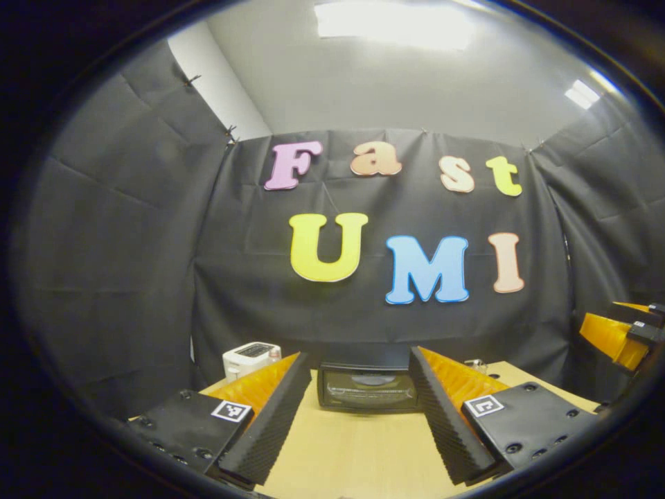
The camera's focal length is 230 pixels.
Looking at this photo, would you say the small black electric oven at (368, 388) is nearer to the camera than the point at (458, 102)?
Answer:
yes
Distance between the point at (247, 187) and the small black electric oven at (368, 388) please
(in centimetres) Roughly is fine. Write numbers in words.
Answer:
one hundred eighteen centimetres
How far off is the point at (246, 128) from whoever took this picture? (in centimetres) Roughly is fine. Write numbers in words.
Answer:
two hundred thirteen centimetres
what depth is the point at (206, 320) at
(in centimetres) Roughly is fine. Write numbers in words.
Answer:
ninety-two centimetres
Checking: how far is the point at (298, 279) from my camera right now? (in centimetres) Roughly is fine. Write numbers in words.
Answer:
ninety-three centimetres
Tell me which of the point at (247, 187) and the point at (470, 178) is more distant from the lens.
Answer:
the point at (247, 187)
What is the depth value of the point at (507, 133)? (in centimetres) Roughly is fine. Write numbers in words.
Answer:
one hundred sixty-eight centimetres
distance from the point at (298, 279) to the point at (206, 320)? (in centimetres) Roughly is fine. Write numbers in words.
Answer:
fifty-four centimetres
